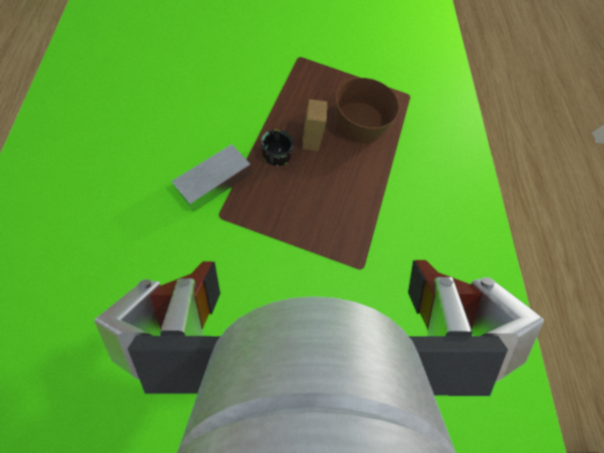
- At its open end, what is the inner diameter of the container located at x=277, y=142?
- roughly 4.2 centimetres
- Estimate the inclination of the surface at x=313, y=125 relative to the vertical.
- roughly 0°
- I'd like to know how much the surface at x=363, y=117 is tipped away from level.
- roughly 0°
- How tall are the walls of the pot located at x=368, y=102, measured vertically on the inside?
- roughly 4.5 centimetres
